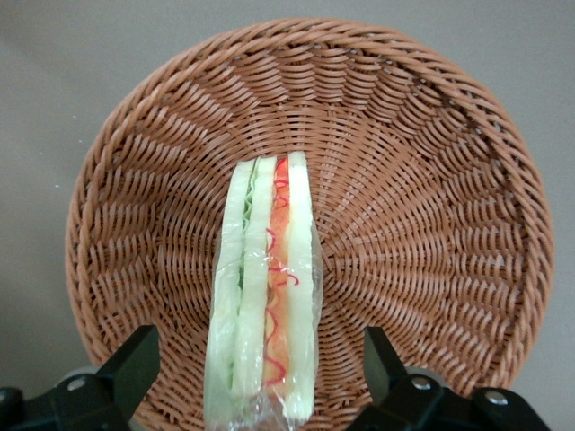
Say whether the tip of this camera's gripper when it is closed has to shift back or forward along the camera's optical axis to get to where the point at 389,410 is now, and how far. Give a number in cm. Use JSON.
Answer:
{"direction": "back", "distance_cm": 7.5}

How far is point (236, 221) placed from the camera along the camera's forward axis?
19.1cm

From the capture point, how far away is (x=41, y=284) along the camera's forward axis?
10.63 inches

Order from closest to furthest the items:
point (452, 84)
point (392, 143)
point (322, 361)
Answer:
1. point (452, 84)
2. point (392, 143)
3. point (322, 361)

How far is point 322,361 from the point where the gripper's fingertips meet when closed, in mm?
120

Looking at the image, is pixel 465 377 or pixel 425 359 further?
pixel 425 359

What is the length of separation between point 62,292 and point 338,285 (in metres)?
0.214

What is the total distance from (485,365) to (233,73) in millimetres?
243

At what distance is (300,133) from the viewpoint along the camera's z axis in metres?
0.239

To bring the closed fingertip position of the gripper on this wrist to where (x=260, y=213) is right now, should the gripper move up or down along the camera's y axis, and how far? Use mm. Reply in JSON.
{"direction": "up", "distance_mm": 56}

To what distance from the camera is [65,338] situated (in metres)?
0.276

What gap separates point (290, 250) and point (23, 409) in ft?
0.379

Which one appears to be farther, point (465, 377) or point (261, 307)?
point (465, 377)

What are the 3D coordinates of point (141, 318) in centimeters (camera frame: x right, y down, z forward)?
(-10.5, 6.9, 24.5)

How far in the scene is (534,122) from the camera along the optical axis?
0.248 metres

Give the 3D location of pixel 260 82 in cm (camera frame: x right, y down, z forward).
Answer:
(-1.9, -8.6, 21.6)

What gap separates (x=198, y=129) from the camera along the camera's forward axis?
0.234 meters

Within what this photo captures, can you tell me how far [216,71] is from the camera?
0.653ft

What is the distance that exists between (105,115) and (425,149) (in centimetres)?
22.7

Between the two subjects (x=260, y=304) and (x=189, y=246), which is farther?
(x=189, y=246)

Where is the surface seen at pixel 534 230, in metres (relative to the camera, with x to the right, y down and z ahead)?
(0.142, 0.006, 0.201)

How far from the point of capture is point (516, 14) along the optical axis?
0.237 metres

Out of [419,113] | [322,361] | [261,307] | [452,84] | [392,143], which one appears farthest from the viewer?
[322,361]

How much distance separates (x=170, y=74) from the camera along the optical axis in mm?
194

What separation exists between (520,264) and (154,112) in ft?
0.779

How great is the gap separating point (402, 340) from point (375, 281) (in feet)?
0.171

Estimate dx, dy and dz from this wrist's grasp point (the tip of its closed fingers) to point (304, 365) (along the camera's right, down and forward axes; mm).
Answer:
(18, 12, -10)
